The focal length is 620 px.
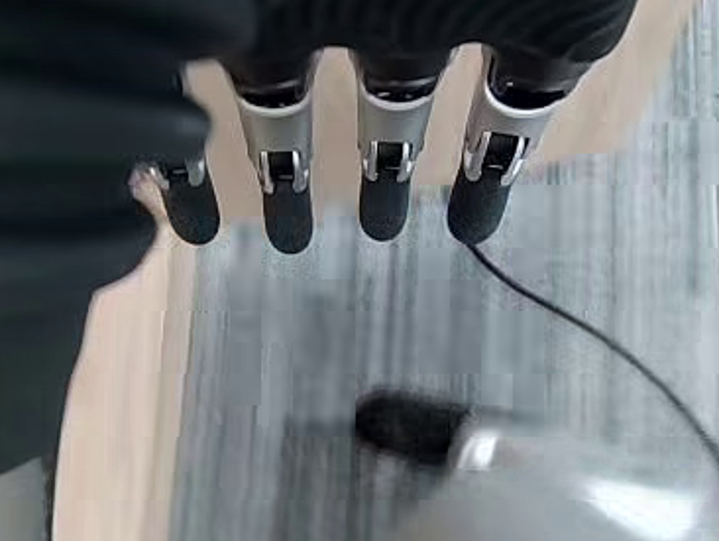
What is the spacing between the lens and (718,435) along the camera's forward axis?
55.2cm

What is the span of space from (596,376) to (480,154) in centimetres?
46.0

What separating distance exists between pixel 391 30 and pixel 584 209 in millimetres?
559

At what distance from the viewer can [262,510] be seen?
0.539 meters

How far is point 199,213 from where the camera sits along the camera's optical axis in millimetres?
167

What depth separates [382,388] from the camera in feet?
1.885

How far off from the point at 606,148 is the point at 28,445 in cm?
57.9

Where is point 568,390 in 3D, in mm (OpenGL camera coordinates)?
(181, -107, -568)

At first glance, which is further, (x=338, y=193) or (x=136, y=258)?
(x=338, y=193)

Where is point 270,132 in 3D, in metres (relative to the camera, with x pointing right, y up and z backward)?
(-0.022, 0.033, -0.156)

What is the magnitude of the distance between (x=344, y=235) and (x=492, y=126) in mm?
467

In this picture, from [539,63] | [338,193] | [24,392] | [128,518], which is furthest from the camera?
[338,193]

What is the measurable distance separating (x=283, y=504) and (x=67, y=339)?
1.720 ft

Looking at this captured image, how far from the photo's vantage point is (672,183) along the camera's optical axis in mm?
615

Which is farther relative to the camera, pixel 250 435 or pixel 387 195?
pixel 250 435

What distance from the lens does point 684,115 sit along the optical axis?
2.069 feet

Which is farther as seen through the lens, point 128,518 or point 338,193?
point 338,193

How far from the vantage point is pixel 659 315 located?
58.3 cm

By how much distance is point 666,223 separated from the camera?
1.987ft

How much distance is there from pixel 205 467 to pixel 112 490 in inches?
3.69

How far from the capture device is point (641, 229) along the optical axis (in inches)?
23.83

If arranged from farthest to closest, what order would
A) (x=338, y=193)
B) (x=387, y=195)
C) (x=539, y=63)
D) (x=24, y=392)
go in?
(x=338, y=193), (x=387, y=195), (x=539, y=63), (x=24, y=392)

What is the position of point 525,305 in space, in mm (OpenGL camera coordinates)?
(147, -34, -591)
